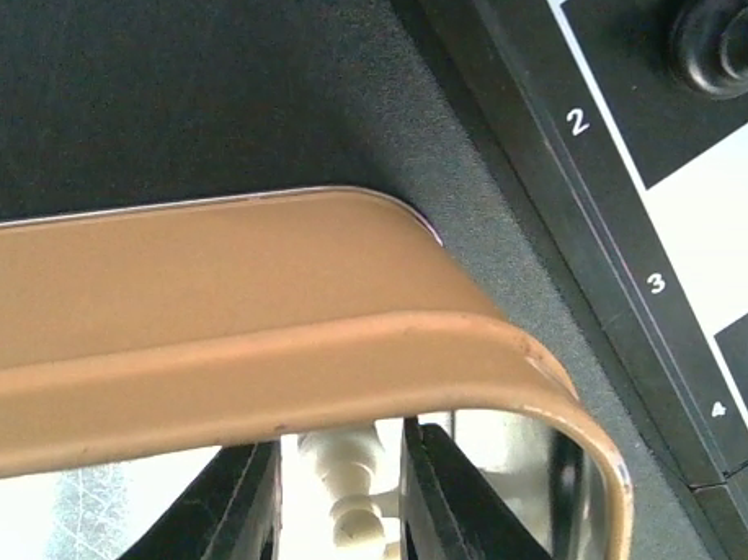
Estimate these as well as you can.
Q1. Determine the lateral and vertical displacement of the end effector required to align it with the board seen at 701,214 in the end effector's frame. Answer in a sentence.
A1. The in-plane displacement from the gripper axis to the board seen at 701,214 amounts to 5.6 centimeters right and 3.1 centimeters up.

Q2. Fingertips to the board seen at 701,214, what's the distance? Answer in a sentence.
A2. Measured from the fingertips, the board seen at 701,214 is 6.7 centimeters away.

